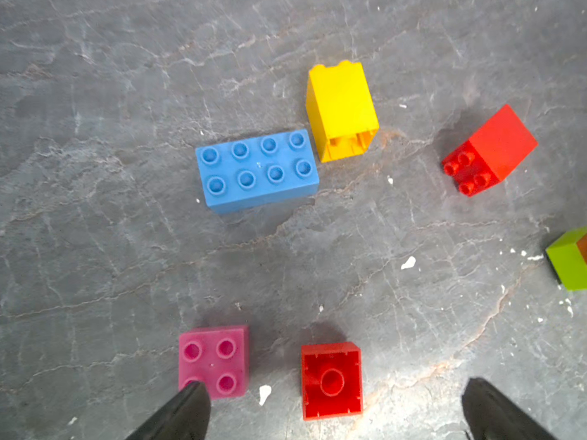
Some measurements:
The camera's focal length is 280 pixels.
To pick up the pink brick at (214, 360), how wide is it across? Something like 3.4 centimetres.
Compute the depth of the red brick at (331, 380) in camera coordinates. Roughly 15.0 centimetres.
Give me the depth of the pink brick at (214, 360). 14.1 centimetres from the camera.
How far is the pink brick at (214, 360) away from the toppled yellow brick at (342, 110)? Just about 14.4 centimetres.
